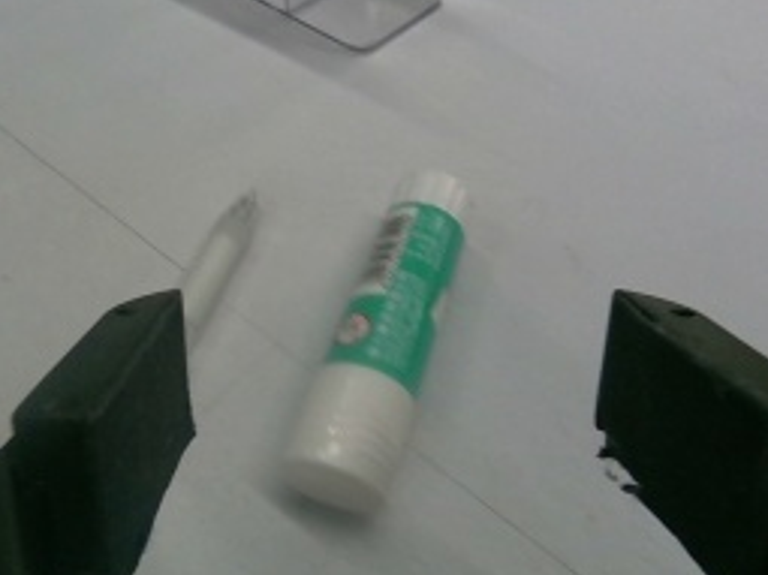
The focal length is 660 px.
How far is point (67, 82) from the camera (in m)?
0.254
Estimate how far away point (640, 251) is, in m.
0.209
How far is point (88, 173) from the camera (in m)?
0.226
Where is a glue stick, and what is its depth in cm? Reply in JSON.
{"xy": [347, 441], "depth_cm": 14.4}
